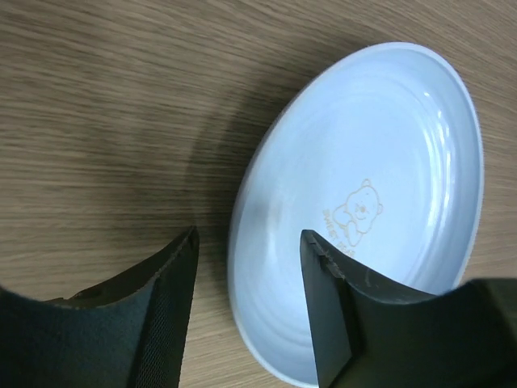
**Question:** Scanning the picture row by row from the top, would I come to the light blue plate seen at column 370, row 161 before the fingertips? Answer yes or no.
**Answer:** Yes

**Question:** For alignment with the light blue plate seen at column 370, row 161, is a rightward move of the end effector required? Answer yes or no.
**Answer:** Yes

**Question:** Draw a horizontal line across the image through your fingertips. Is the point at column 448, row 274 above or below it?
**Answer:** Below

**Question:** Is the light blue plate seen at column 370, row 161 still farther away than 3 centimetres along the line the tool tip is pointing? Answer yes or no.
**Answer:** Yes

